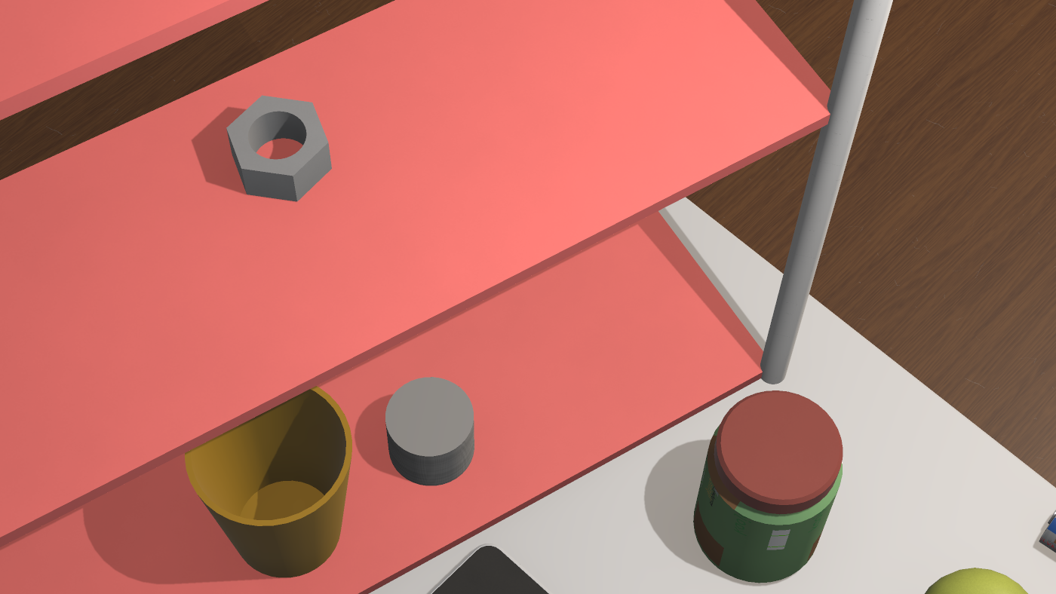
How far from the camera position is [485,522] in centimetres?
101.6

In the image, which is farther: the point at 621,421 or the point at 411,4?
the point at 621,421

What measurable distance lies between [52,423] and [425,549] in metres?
0.288

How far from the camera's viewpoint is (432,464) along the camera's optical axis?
1.002 metres

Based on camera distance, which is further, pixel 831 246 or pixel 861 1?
pixel 831 246

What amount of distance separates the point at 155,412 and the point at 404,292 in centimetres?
11.4

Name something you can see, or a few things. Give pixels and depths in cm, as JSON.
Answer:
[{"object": "cup", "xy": [279, 483], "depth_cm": 102.1}, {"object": "jar", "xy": [768, 486], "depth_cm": 92.4}]

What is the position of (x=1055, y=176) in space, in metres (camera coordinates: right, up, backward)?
(0.516, 0.118, -1.870)

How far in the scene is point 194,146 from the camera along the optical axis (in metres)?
0.835

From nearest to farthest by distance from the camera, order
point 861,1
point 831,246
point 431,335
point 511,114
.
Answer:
point 861,1
point 511,114
point 431,335
point 831,246

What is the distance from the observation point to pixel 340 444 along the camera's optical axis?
3.120 ft

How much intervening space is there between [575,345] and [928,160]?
902mm

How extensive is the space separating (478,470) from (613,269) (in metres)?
0.148

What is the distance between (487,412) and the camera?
104.8 cm

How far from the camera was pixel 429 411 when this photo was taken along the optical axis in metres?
1.006

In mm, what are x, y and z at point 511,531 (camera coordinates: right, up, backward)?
(-9, -125, -1022)

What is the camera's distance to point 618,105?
2.789 feet

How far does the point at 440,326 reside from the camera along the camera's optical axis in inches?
42.31
